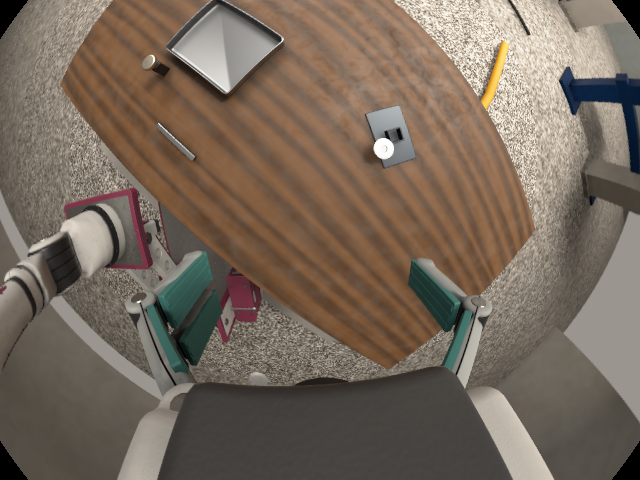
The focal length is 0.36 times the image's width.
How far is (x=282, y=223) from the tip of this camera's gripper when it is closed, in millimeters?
353

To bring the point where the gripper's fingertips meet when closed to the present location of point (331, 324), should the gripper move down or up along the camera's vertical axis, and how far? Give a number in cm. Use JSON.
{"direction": "down", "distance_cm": 20.3}

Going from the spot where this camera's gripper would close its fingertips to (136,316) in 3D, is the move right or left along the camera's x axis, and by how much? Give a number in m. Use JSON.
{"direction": "left", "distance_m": 0.068}

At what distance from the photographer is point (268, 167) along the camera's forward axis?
0.427 m

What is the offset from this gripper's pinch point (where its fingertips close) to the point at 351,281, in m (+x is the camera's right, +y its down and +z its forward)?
(0.080, 0.076, 0.404)

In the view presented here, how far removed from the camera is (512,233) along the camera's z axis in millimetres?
528

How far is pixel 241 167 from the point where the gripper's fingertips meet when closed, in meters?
0.370

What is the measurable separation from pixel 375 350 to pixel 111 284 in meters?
2.201

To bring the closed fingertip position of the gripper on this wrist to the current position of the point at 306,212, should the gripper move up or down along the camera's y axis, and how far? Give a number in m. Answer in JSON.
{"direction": "up", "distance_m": 0.080}

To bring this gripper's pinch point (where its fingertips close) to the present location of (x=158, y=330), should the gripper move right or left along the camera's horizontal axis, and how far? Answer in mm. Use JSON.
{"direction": "left", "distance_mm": 48}

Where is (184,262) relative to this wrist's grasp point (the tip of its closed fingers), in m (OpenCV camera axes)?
(-0.066, -0.012, -0.027)

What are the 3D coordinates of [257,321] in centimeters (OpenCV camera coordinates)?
(-47.4, 61.9, 160.9)

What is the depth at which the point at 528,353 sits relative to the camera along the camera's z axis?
247.8 cm

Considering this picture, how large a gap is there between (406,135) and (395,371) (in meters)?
2.308

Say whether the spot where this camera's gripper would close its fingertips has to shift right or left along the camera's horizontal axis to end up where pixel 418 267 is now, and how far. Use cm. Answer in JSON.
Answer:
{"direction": "right", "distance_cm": 6.1}

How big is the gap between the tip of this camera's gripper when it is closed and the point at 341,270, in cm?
39.8

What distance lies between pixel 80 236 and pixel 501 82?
2373 mm

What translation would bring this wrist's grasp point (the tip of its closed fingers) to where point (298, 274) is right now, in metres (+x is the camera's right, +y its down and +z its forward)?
(-0.045, 0.056, 0.387)

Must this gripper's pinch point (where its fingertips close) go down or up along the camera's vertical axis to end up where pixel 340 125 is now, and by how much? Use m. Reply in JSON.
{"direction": "up", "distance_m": 0.248}

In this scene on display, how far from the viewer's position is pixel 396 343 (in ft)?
2.082
